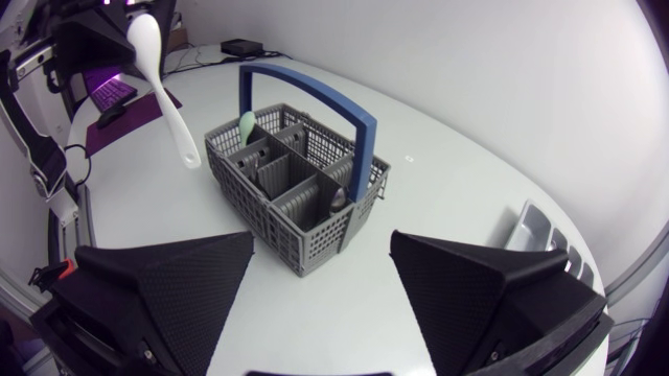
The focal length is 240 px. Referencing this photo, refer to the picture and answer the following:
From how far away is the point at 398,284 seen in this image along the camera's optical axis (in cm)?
29.4

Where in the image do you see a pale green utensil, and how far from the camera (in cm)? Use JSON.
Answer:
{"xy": [248, 124], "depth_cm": 32.9}

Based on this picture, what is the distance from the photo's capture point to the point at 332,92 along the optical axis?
0.210 m

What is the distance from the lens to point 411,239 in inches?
3.29

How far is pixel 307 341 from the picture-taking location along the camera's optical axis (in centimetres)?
23.1

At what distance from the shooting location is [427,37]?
1.848ft

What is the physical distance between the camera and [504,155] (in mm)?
565

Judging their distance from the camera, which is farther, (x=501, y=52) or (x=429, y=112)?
(x=429, y=112)

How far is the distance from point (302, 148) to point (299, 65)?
669 millimetres

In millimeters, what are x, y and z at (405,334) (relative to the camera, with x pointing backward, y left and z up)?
(-240, -101, -202)

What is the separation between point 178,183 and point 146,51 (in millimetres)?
342

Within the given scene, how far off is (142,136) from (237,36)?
3.265ft

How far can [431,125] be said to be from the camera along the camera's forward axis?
63.5 centimetres

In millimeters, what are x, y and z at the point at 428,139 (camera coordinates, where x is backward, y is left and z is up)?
(-577, -269, 96)

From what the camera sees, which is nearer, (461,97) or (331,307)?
(331,307)

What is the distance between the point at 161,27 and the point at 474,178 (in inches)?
45.73

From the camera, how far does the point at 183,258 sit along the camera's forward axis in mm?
52

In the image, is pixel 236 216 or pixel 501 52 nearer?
pixel 236 216
